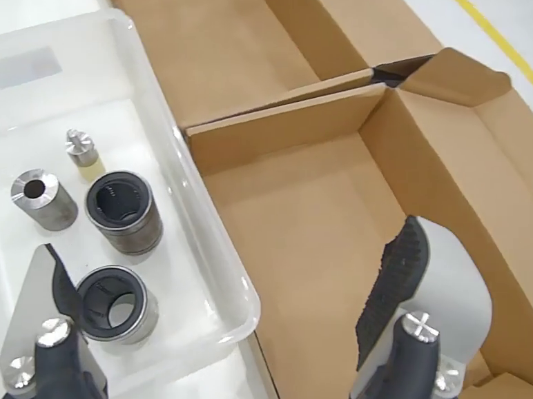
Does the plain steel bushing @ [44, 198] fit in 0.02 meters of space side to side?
No

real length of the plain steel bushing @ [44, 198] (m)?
0.058 meters

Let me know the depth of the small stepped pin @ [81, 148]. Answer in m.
0.289 meters

